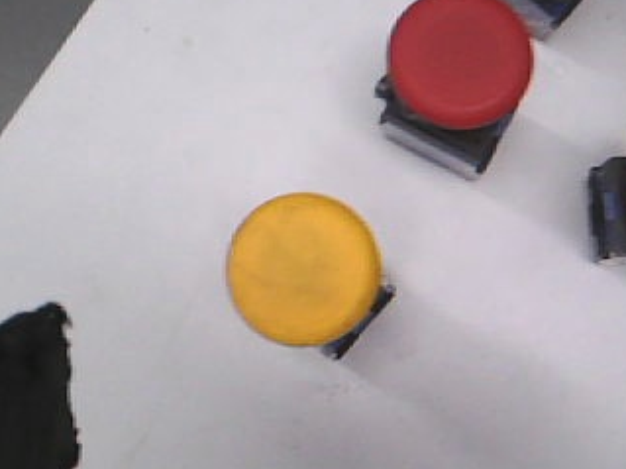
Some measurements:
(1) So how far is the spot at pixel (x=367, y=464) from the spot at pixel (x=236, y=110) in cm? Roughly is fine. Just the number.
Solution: 12
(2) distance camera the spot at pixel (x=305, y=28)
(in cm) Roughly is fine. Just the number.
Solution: 32
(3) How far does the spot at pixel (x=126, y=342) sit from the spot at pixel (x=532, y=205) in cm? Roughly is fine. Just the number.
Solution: 14
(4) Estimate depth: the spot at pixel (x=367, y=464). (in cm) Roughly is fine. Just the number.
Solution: 30
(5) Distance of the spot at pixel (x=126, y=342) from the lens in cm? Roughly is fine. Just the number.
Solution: 31
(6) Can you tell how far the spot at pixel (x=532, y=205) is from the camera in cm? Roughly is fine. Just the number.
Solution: 31
